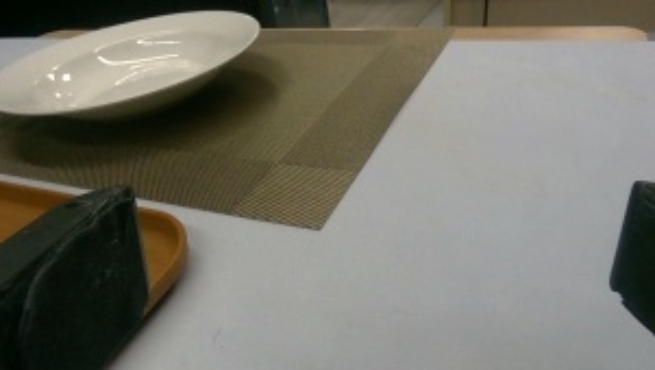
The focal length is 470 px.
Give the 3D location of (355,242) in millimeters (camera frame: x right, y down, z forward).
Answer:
(13, 26, 213)

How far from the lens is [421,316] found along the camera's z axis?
0.172m

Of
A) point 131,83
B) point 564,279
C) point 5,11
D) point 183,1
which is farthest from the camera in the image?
point 183,1

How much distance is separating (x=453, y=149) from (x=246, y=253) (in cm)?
13.0

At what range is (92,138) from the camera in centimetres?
35.3

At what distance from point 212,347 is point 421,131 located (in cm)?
17.8

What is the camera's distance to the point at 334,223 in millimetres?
228

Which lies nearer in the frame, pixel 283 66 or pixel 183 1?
pixel 283 66

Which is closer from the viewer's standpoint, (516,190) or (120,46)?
(516,190)

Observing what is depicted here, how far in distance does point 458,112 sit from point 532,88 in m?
0.058

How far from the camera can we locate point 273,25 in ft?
5.614

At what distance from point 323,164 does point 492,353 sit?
0.489ft

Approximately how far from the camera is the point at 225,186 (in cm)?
27.0

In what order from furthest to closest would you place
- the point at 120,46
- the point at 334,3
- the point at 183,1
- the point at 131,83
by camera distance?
1. the point at 334,3
2. the point at 183,1
3. the point at 120,46
4. the point at 131,83

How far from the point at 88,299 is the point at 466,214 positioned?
18.0 cm

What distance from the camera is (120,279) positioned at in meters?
0.074

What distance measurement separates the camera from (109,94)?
41.0cm

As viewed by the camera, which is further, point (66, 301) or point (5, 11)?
point (5, 11)

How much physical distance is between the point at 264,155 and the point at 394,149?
79mm

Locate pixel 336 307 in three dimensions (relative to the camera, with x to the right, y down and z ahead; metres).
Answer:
(0.004, 0.048, 0.182)

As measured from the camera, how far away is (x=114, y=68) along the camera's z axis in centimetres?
44.1

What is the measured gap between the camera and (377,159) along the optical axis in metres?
0.270

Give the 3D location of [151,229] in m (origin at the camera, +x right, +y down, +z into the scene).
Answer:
(-0.086, 0.022, 0.234)
